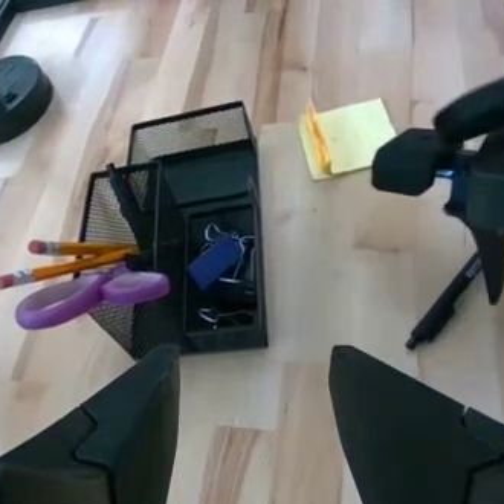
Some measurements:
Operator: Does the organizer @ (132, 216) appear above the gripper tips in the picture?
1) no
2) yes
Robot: 2
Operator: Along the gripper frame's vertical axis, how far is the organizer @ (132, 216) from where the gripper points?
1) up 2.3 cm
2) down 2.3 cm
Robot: 2
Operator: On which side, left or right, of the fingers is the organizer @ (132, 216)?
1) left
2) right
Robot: 1
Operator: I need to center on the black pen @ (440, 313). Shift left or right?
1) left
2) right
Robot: 2
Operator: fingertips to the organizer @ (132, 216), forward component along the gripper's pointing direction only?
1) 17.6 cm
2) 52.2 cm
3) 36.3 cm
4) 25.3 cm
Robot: 4
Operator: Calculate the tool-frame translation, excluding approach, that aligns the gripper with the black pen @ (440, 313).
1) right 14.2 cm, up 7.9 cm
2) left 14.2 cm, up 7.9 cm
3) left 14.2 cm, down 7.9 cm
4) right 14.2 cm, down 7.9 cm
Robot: 4
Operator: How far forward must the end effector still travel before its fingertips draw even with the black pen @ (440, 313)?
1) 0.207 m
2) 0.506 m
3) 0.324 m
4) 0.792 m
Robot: 1
